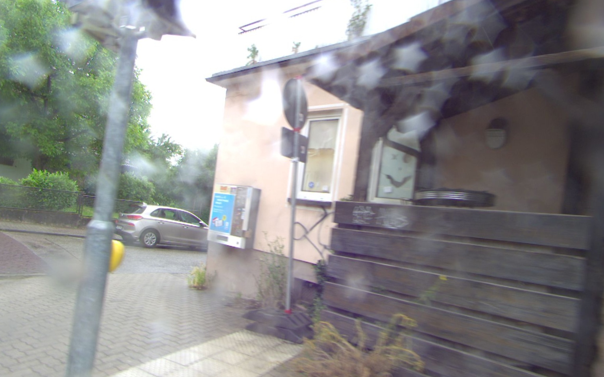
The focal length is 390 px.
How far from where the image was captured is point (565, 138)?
4.07m

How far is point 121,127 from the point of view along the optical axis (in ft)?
68.5

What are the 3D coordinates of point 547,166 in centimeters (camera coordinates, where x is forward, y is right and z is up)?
(417, 253, 21)

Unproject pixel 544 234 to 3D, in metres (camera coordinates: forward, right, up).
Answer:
(2.57, 1.56, -0.29)

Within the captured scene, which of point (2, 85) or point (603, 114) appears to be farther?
point (2, 85)

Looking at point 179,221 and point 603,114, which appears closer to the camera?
point 603,114

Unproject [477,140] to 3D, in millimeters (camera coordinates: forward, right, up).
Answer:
(4607, 1997, 522)

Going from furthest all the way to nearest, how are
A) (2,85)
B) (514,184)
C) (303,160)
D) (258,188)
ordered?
1. (2,85)
2. (258,188)
3. (303,160)
4. (514,184)

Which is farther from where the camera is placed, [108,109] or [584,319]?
[108,109]

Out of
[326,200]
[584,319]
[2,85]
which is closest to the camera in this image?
[584,319]

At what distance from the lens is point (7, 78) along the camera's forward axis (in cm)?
1550

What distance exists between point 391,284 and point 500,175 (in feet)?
6.79

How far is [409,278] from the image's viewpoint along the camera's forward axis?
3.11 m

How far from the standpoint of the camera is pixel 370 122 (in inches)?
140

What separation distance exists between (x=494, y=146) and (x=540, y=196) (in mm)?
691

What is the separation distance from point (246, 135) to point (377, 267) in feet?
14.7

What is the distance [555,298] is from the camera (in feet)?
8.17

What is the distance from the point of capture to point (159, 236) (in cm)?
1308

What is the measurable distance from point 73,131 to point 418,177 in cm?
2313

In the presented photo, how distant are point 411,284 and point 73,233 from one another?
13622mm

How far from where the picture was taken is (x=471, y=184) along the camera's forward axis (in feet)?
15.1

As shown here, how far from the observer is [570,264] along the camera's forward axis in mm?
2440

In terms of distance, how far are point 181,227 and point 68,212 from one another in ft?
22.4
